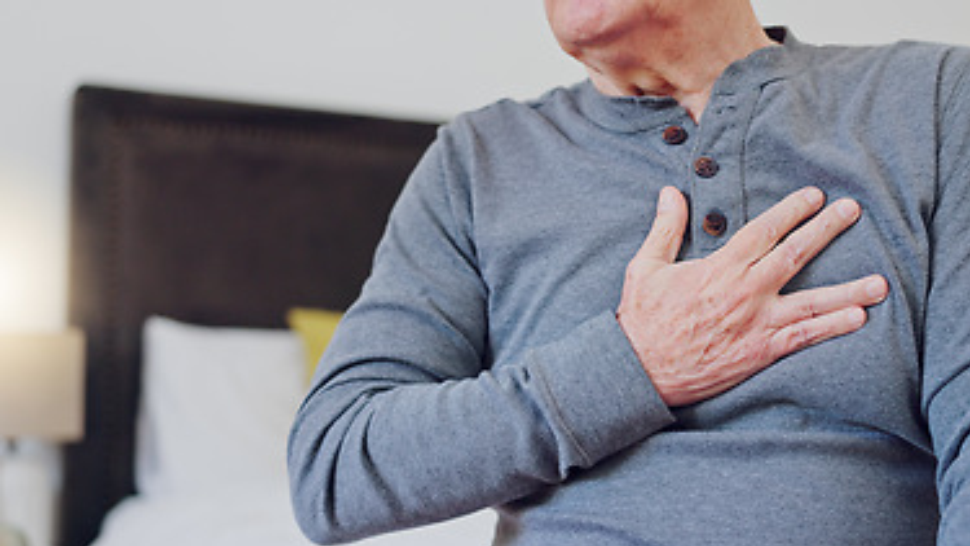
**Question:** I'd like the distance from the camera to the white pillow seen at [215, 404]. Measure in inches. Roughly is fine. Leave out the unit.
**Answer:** 119

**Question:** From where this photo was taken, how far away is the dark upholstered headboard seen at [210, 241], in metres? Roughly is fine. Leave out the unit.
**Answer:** 3.22

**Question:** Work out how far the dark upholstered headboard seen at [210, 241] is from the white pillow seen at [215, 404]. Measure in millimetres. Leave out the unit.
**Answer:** 335

